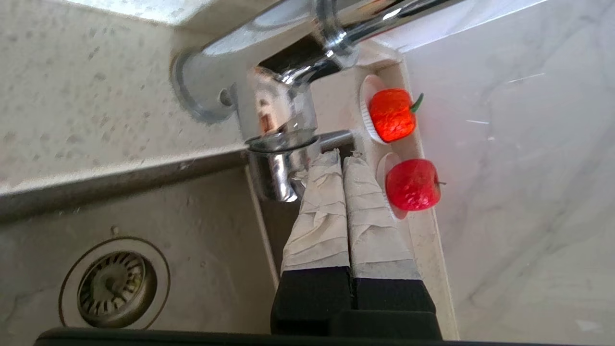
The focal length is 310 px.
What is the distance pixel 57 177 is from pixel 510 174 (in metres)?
0.533

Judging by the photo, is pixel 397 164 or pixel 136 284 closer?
pixel 136 284

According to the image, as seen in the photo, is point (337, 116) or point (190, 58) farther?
point (337, 116)

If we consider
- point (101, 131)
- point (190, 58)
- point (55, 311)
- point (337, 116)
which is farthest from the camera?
point (337, 116)

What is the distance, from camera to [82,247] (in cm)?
31.3

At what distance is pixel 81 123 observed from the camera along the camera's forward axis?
0.493 feet

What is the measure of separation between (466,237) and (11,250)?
0.581 meters

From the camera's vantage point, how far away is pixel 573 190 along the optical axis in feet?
1.421

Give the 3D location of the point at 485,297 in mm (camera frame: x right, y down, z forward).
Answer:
(296, 205, 522)

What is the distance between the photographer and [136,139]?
0.172 metres

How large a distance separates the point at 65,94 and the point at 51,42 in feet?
0.082

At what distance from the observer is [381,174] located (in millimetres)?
457

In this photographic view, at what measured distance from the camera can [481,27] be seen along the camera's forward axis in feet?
1.495

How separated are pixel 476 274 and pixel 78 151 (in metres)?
0.571

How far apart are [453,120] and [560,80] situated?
0.459 feet

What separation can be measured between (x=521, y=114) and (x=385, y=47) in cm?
21.9

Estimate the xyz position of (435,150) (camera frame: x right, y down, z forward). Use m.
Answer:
(0.210, -0.043, 0.522)

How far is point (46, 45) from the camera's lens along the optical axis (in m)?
0.143

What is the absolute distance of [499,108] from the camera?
1.516ft

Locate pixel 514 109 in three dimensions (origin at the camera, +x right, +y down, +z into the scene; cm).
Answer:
(29.9, -9.6, 45.2)

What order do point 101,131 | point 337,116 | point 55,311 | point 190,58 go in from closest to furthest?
point 101,131, point 190,58, point 55,311, point 337,116

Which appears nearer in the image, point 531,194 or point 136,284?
point 136,284

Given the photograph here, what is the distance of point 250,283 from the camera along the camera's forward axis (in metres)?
0.488
